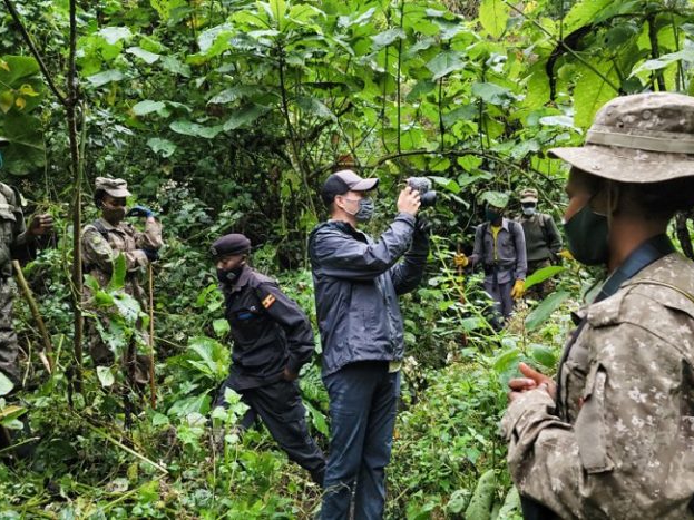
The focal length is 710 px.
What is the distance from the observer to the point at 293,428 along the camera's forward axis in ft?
15.5

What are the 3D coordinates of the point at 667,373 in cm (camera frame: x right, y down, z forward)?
(63, 22, 141)

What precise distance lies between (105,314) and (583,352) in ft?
11.6

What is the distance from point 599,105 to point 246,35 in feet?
11.6

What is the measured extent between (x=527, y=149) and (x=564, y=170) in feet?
1.95

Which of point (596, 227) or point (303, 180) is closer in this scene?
point (596, 227)

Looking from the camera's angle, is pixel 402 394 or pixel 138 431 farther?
pixel 402 394

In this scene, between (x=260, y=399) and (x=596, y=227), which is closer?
(x=596, y=227)

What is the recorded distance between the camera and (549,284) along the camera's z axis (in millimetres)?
9532

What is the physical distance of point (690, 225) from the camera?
2.89 m

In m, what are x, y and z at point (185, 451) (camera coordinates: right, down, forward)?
(-0.93, 1.10, 4.05)

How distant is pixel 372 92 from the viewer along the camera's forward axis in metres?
5.93

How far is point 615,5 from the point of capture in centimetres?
245

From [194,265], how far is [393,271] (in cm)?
387

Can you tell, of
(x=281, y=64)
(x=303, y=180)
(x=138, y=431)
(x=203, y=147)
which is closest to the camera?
(x=138, y=431)

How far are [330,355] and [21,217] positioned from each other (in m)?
2.56

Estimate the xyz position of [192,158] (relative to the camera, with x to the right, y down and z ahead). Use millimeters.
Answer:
(-1867, -1221, 8483)

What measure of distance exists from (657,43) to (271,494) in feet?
8.78

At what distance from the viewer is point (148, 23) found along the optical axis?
336 inches

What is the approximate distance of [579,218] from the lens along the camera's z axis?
1717mm

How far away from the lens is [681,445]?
143 centimetres

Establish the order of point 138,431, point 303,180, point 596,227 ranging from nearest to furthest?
point 596,227, point 138,431, point 303,180

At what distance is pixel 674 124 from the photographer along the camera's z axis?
1.58 metres
